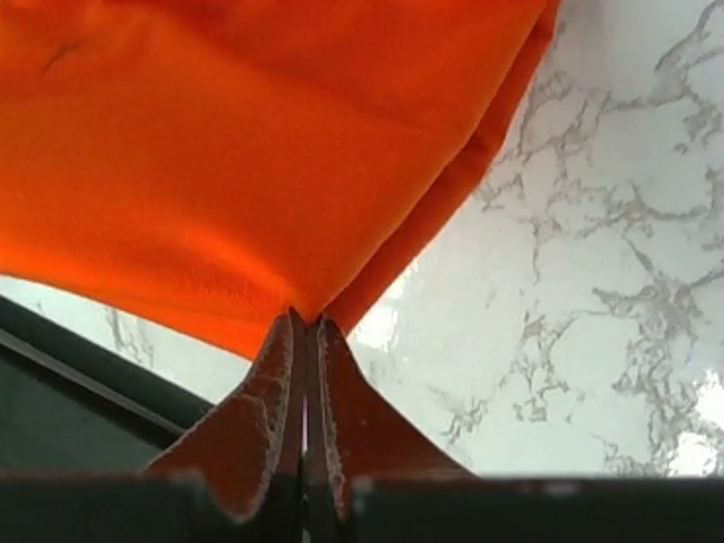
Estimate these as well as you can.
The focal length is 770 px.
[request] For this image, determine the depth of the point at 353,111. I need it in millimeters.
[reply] I'd estimate 237 millimeters.
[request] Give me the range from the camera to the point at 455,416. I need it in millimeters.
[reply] I'd say 306 millimeters.
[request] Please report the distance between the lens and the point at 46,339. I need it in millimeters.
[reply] That's 397 millimeters.
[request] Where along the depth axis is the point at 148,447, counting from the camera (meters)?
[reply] Approximately 0.378 meters.
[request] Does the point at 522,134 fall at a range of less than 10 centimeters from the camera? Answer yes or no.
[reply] No
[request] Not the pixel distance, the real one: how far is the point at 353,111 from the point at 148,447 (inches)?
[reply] Just about 8.7 inches.
